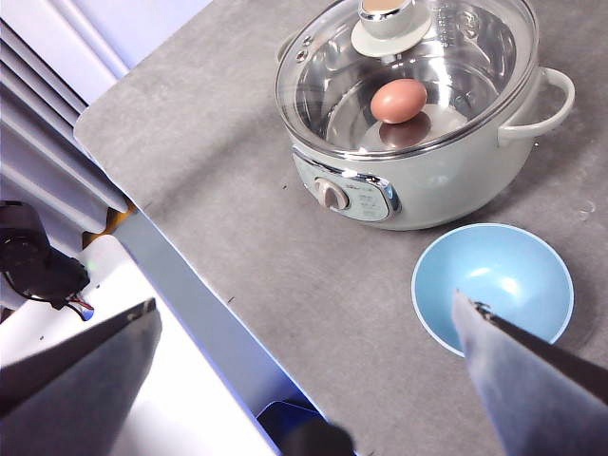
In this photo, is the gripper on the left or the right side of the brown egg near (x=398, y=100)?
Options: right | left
left

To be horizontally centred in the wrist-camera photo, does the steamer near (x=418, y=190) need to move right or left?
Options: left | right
left

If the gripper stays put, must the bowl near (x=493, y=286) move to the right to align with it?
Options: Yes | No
No

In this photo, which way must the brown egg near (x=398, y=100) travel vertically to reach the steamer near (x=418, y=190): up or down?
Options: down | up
down

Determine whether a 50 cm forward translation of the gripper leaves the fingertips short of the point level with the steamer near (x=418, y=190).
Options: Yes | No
No

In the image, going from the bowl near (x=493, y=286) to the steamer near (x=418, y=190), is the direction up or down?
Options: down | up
up

